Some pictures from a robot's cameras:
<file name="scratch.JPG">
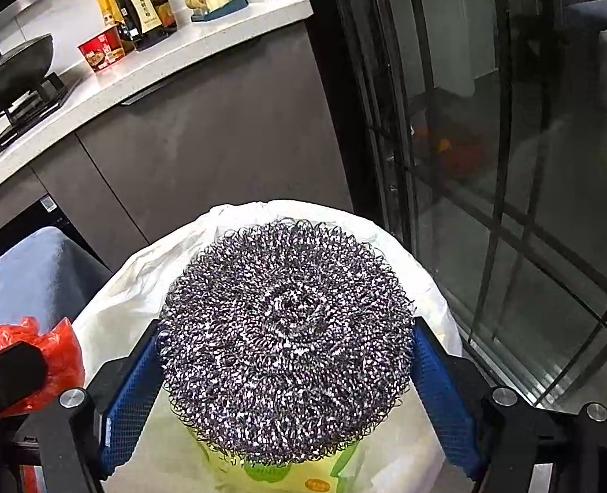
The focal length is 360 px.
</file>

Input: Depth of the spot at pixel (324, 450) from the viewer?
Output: 8.4 cm
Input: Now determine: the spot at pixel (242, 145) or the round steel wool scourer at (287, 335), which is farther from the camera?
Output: the spot at pixel (242, 145)
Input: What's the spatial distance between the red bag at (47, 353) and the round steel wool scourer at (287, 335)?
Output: 9.2 cm
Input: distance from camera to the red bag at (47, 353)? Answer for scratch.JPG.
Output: 10.5 cm
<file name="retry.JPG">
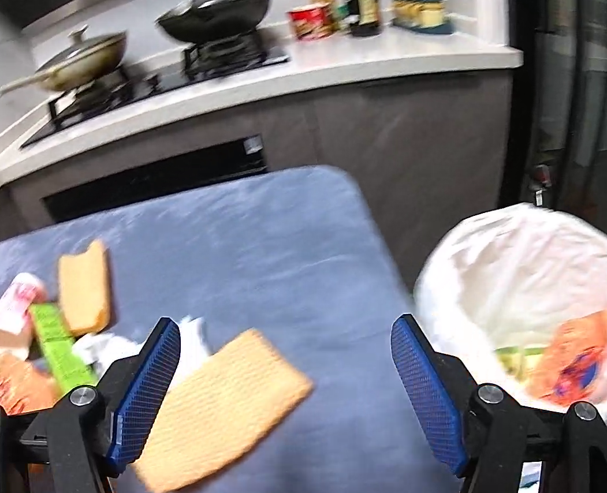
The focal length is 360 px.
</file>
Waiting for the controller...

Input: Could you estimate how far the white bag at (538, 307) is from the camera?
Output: 39.4 cm
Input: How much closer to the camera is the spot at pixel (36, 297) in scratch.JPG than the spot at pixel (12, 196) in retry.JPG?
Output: 44.0 cm
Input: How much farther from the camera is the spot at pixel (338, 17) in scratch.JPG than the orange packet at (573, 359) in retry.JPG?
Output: 36.9 cm
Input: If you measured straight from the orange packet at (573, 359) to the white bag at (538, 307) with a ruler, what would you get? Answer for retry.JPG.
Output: 11.3 cm
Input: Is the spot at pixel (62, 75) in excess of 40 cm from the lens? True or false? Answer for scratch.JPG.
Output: true
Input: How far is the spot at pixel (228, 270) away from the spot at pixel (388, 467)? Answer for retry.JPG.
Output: 23.0 cm
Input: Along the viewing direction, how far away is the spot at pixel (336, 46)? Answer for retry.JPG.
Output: 80.8 cm
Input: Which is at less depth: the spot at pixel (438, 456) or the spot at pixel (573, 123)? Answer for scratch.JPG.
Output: the spot at pixel (438, 456)
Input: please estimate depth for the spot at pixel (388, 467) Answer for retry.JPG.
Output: 18.9 cm
